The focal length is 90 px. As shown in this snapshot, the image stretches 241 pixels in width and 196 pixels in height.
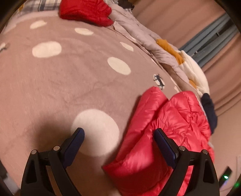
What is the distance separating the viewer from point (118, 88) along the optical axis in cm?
18.8

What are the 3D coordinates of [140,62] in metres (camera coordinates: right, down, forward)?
(0.075, -0.153, 0.324)

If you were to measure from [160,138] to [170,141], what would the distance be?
0.043 feet

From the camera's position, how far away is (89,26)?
0.906 ft

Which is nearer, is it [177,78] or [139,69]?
[139,69]

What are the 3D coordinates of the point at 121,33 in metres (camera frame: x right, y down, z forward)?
(0.006, -0.385, 0.406)

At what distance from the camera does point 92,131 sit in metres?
0.119

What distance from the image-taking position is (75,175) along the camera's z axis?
0.257 feet

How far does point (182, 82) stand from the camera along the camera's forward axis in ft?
1.475

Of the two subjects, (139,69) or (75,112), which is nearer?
(75,112)

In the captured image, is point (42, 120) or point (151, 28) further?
point (151, 28)

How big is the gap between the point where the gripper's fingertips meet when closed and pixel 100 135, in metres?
0.029

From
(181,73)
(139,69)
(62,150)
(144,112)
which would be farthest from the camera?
(181,73)

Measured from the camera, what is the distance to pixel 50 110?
0.322 feet

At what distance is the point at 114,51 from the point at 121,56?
0.099 feet

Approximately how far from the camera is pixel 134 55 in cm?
33.3

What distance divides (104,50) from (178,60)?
61.7 cm

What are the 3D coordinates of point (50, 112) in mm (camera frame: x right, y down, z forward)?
(-92, 12, 97)

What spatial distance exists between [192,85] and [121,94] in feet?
2.188

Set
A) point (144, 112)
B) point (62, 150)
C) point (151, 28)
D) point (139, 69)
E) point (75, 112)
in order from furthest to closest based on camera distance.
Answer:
point (151, 28), point (139, 69), point (144, 112), point (75, 112), point (62, 150)

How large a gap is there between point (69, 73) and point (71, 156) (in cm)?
13.3

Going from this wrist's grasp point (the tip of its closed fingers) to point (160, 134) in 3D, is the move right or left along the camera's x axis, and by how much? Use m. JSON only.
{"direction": "right", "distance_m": 0.045}

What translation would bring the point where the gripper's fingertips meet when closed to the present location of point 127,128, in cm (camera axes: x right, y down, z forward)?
(1.2, 0.7, 2.3)

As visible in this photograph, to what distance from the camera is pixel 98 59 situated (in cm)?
20.1

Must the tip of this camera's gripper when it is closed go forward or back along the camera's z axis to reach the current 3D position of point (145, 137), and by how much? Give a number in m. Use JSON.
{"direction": "back", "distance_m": 0.027}

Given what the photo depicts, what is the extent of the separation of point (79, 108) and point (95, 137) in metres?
0.045

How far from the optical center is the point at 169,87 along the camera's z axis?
0.382m
